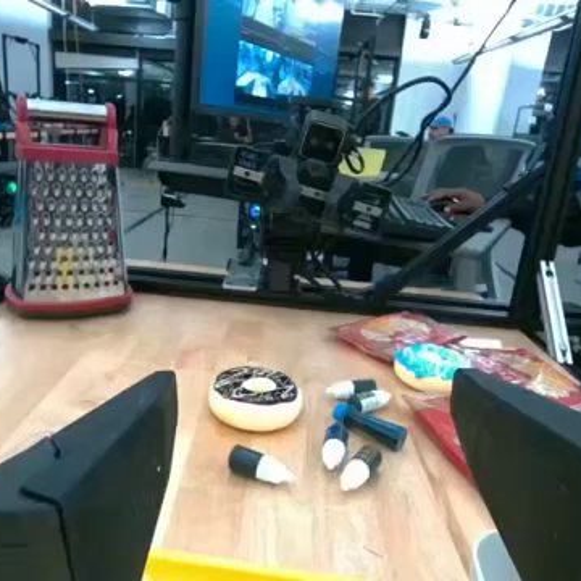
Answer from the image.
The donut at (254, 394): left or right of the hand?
left
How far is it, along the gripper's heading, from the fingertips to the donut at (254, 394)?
298 millimeters
